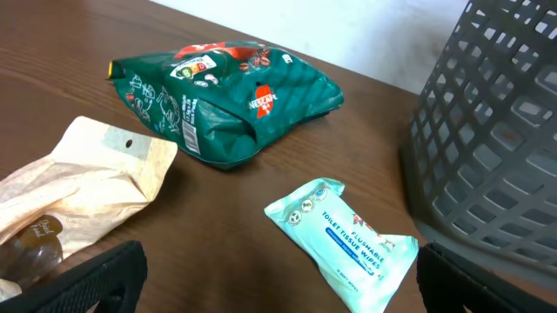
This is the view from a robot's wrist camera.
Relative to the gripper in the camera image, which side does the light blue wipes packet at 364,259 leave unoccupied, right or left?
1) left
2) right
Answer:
1
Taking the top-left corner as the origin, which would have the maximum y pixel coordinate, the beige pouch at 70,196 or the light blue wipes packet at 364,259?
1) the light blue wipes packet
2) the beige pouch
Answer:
1
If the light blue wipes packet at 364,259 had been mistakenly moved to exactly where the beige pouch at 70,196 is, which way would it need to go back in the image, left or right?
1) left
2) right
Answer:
2
